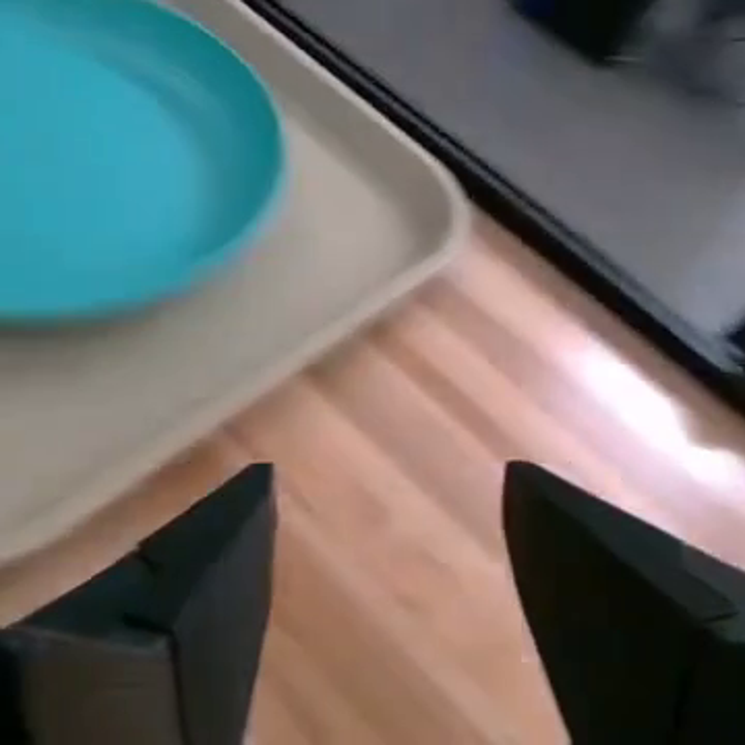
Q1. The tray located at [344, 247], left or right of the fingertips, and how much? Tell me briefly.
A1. About 8 millimetres left, I think.

